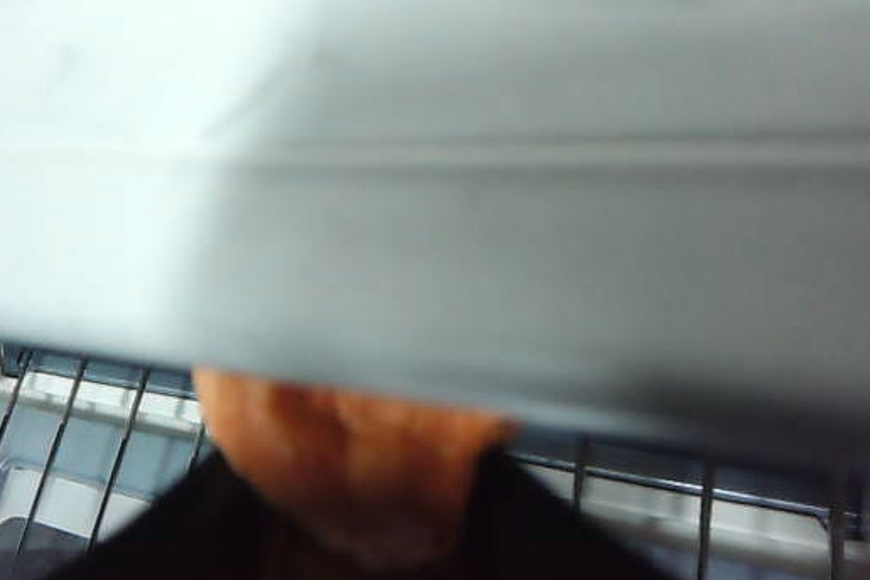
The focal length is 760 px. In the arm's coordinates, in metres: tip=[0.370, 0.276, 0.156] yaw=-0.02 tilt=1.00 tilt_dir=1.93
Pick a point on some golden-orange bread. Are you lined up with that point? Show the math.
Golden-orange bread: at (366, 469)
Going straight down, the gripper lands at: (358, 438)
Gap right in the picture ≈ 0.019 m
Gap up in the picture ≈ -0.015 m
Picture right, in the arm's axes = (cos(yaw), sin(yaw)) = (cos(-0.02), sin(-0.02)) = (1.000, -0.020)
Picture up, in the arm's axes = (-sin(yaw), cos(yaw)) = (0.020, 1.000)
Move = gap right × picture right + gap up × picture up = 0.019 × (1.000, -0.020) + (-0.015) × (0.020, 1.000) = (0.019, -0.015) m
New position = tip + move = (0.370, 0.276) + (0.019, -0.015) = (0.389, 0.261) m
Distance to move = √(0.019² + (-0.015)²) = 0.024 m
Lined up (within 0.02 m)? 0.024 ≥ 0.02, so no
